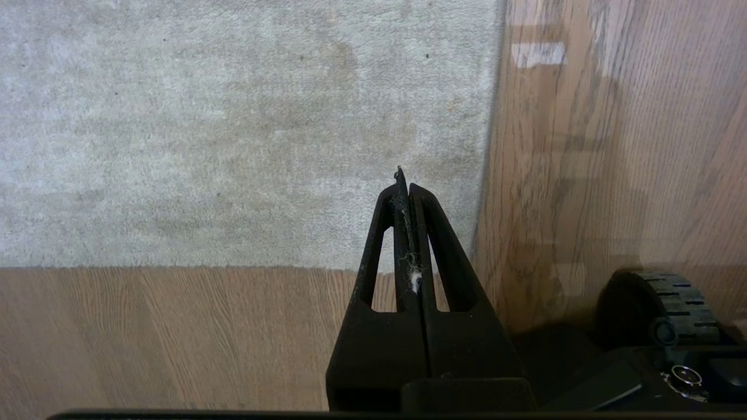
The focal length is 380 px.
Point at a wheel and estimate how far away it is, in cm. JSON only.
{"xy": [644, 296], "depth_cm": 45.2}
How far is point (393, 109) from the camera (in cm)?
44.0
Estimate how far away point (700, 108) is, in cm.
43.6
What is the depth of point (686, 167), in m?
0.465
